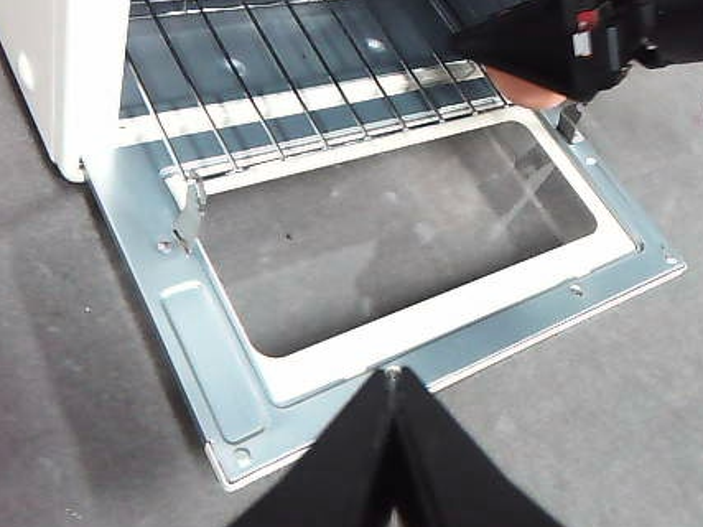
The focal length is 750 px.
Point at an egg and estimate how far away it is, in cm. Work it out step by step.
Position in the image: (522, 86)
Edge pixels: (490, 80), (556, 106)
Span in the image = √((556 − 490)² + (106 − 80)²) = 71 px
Physical span ≈ 4.3 cm
Depth = focal length × physical span ÷ span in the image = 750 × 4.3 ÷ 71 = 45.4 cm
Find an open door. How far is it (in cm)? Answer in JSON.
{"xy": [399, 259], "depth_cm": 42.3}
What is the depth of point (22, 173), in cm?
36.9
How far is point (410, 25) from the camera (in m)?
0.507
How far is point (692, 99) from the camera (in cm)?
62.8
